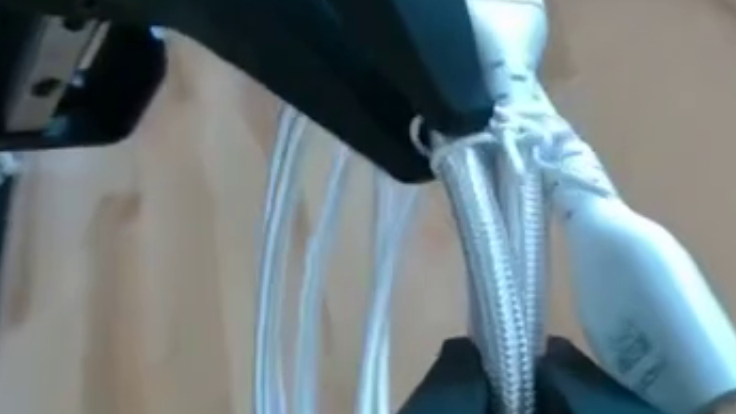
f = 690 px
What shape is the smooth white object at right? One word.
Cylindrical
does the spot at pixel [662, 336] sit further than 20cm away from the lens
no
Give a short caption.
Pale braided cords above a wood-look surface
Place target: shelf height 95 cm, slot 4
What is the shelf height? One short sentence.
The shelf height is 95 cm.
How far away from the viewer does the surface at [333, 28] sit, in centimeters? No need to be exact.
~12cm
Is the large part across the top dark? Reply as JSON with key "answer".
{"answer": "yes"}
